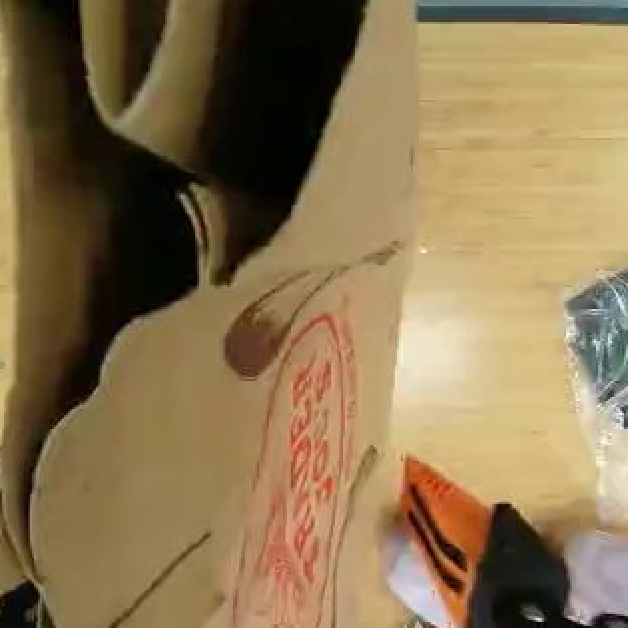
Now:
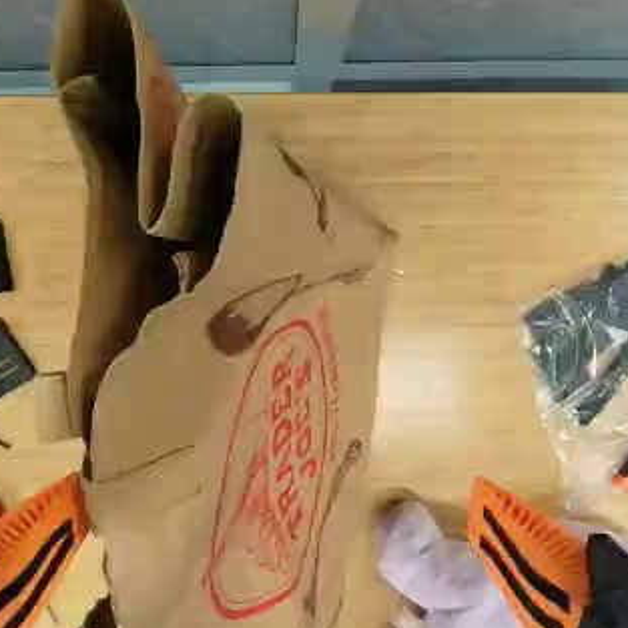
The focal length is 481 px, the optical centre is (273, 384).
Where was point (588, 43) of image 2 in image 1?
out of view
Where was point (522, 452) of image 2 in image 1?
[555, 456]
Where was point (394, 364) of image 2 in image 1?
[413, 358]
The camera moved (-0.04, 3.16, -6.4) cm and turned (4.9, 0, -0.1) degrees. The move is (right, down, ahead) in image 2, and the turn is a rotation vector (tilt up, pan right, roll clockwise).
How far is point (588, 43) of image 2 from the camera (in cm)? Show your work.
In image 1: out of view, so can't triangulate
Depth ≈ 38.6 cm
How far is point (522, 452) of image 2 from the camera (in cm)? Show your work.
In image 1: (555, 456)
Lens distortion: small
With the camera's turn undone = (555, 456) rotated by (-4.9, 0, 0.1) degrees = (560, 499)
Parallax in y = 499 - 452 = 47 px
Pixels from centre = 499 - 384 = 115 px
Depth = (focal length * move down - pixels from centre * move ahead) / parallax = (481 * 3.16 - 115 * (-6.4)) / 47 = (1519.96 - (-736)) / 47 = 2255.96 / 47 = 48.0 cm
